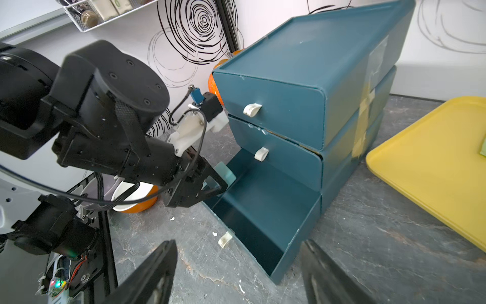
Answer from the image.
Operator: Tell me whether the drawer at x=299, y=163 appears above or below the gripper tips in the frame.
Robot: above
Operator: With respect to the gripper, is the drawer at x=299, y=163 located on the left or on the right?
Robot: right
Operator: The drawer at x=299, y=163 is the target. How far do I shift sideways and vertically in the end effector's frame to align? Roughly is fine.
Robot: right: 3 inches, down: 1 inch
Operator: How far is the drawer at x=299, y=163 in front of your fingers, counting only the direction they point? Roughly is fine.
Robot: 5 inches
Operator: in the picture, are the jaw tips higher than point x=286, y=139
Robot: no
